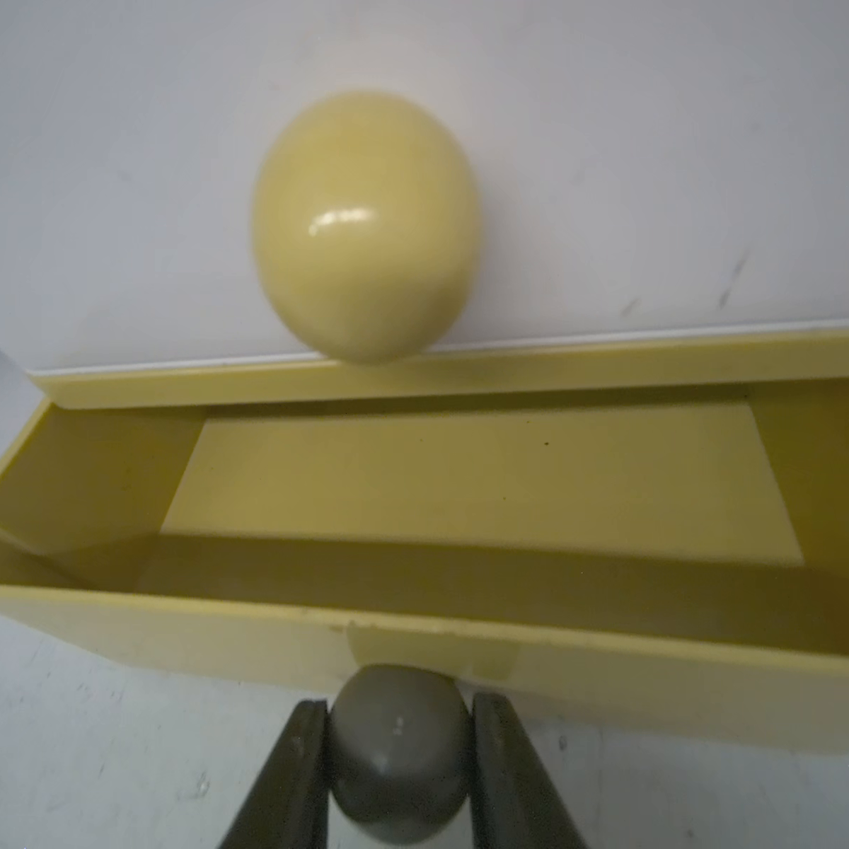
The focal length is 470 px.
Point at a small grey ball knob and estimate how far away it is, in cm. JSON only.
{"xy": [400, 726], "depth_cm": 8.0}
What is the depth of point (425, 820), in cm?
7.7
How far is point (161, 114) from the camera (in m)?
0.060
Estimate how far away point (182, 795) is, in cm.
12.5
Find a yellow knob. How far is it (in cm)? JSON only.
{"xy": [366, 222], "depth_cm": 5.0}
